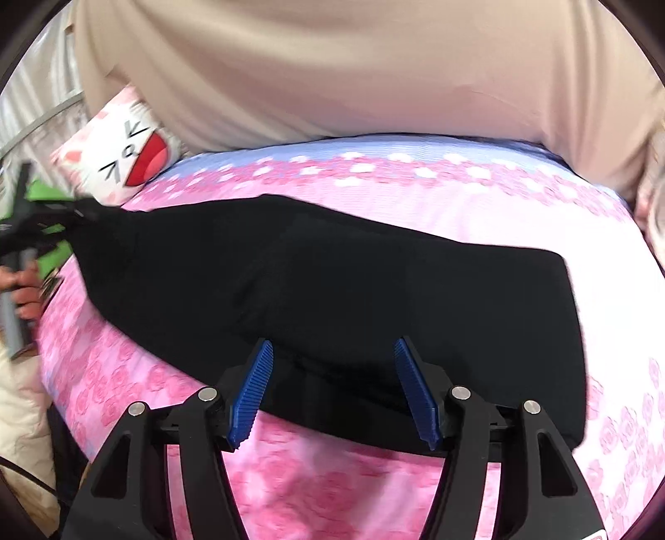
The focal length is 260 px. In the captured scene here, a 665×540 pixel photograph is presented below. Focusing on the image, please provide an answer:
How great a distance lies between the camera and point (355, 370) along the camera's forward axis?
151 millimetres

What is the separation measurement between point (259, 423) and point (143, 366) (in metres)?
0.136

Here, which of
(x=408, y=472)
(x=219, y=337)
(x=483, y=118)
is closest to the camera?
(x=408, y=472)

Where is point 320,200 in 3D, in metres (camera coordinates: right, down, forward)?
(-0.018, -0.105, 0.331)

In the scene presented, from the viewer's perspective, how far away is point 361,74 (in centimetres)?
31.4

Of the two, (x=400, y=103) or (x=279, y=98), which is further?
(x=279, y=98)

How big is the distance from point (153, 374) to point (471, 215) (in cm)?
37.2

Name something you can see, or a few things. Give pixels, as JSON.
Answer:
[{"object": "cat-face cushion", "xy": [124, 158]}, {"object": "black pants", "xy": [332, 299]}]

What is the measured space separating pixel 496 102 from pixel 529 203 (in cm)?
19.0

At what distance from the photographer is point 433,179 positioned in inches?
13.17

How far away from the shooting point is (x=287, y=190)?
36.9 cm

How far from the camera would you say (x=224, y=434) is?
2.38 inches

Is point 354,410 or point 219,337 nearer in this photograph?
point 354,410

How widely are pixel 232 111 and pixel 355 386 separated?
0.601m

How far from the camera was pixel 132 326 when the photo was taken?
8.21 inches

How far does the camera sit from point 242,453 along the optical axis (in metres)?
0.132

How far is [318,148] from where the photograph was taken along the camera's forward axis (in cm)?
48.3

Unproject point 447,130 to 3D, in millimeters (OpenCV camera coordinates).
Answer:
(214, -282, 392)
